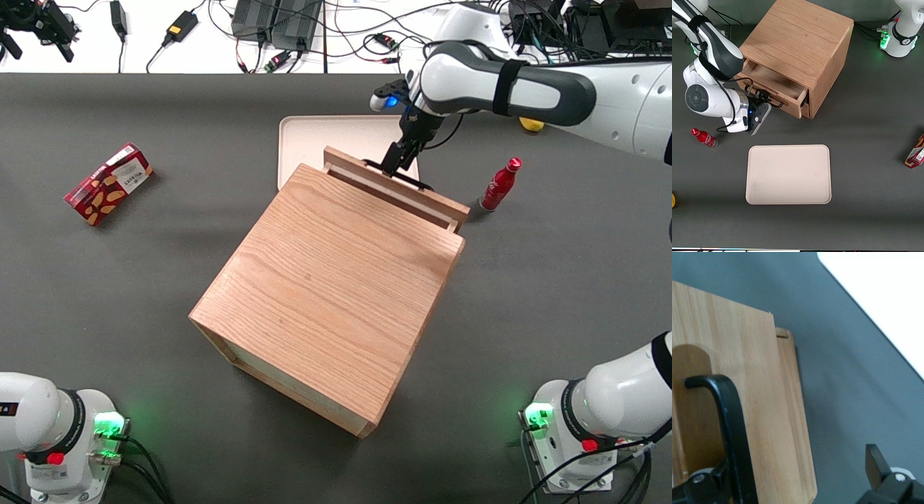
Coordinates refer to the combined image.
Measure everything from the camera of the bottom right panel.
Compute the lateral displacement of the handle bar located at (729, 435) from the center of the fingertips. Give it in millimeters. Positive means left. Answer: +38
